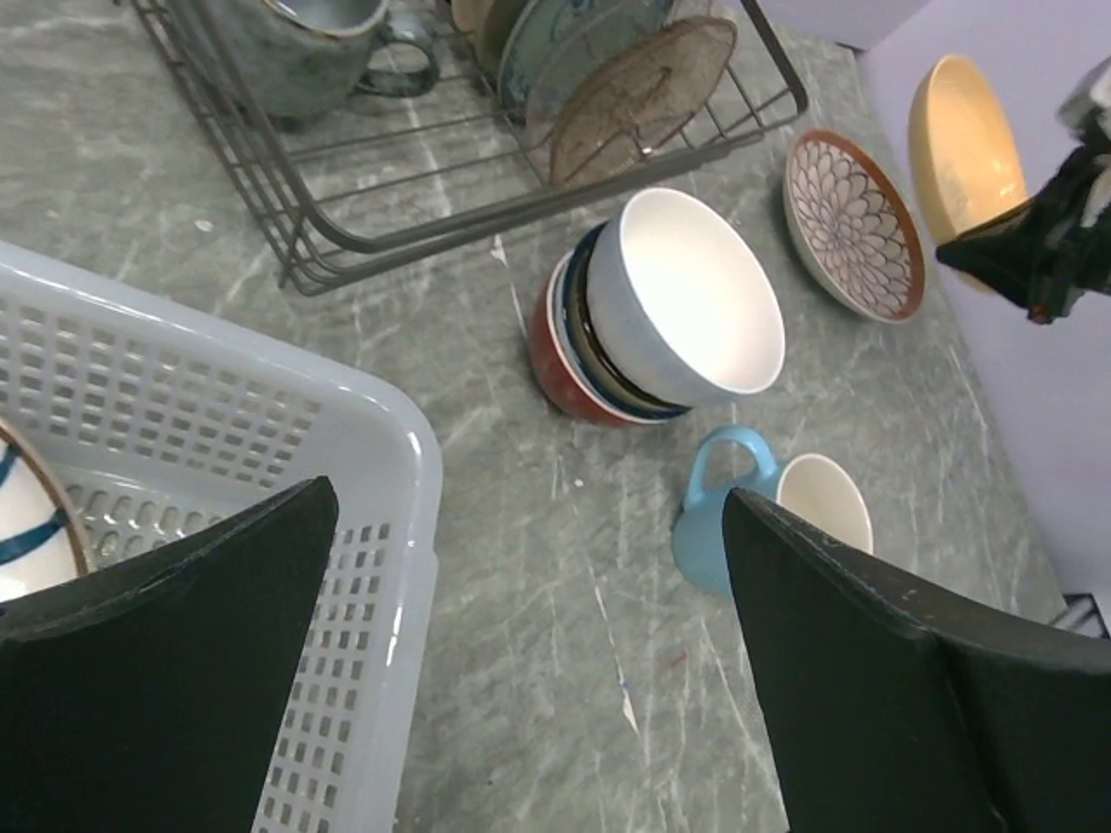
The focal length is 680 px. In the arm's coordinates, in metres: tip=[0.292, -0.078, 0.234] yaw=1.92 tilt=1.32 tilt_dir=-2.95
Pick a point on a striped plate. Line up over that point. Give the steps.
Striped plate: pixel (26, 521)
Spot straight below the gripper: (346, 585)
Gap right in the picture ~ -0.109 m
Gap up in the picture ~ 0.016 m
Picture right, in the arm's axes = (cos(yaw), sin(yaw)) = (cos(1.92), sin(1.92)) = (-0.342, 0.940)
Picture up, in the arm's axes = (-sin(yaw), cos(yaw)) = (-0.940, -0.342)
Move = gap right * picture right + gap up * picture up = -0.109 * (-0.342, 0.940) + 0.016 * (-0.940, -0.342) = (0.022, -0.108) m
Target = tip + move = (0.292, -0.078) + (0.022, -0.108) = (0.314, -0.186) m
Distance to move = sqrt(0.022**2 + (-0.108)**2) = 0.110 m
Already lined up (within 0.02 m)? 0.110 >= 0.02, so no
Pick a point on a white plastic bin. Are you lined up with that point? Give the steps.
White plastic bin: pixel (209, 452)
Spot straight below the gripper: (346, 585)
Gap right in the picture ~ -0.055 m
Gap up in the picture ~ 0.056 m
Picture right, in the arm's axes = (cos(yaw), sin(yaw)) = (cos(1.92), sin(1.92)) = (-0.342, 0.940)
Picture up, in the arm's axes = (-sin(yaw), cos(yaw)) = (-0.940, -0.342)
Move = gap right * picture right + gap up * picture up = -0.055 * (-0.342, 0.940) + 0.056 * (-0.940, -0.342) = (-0.034, -0.071) m
Target = tip + move = (0.292, -0.078) + (-0.034, -0.071) = (0.258, -0.149) m
Distance to move = sqrt((-0.034)**2 + (-0.071)**2) = 0.079 m
Lined up (within 0.02 m)? 0.079 >= 0.02, so no
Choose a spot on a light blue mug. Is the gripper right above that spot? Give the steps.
Light blue mug: pixel (705, 540)
Spot straight below the gripper: (346, 585)
Gap right in the picture ~ 0.232 m
Gap up in the picture ~ 0.054 m
Picture right, in the arm's axes = (cos(yaw), sin(yaw)) = (cos(1.92), sin(1.92)) = (-0.342, 0.940)
Picture up, in the arm's axes = (-sin(yaw), cos(yaw)) = (-0.940, -0.342)
Move = gap right * picture right + gap up * picture up = 0.232 * (-0.342, 0.940) + 0.054 * (-0.940, -0.342) = (-0.130, 0.200) m
Target = tip + move = (0.292, -0.078) + (-0.130, 0.200) = (0.162, 0.122) m
Distance to move = sqrt((-0.130)**2 + 0.200**2) = 0.239 m
Lined up (within 0.02 m)? 0.239 >= 0.02, so no
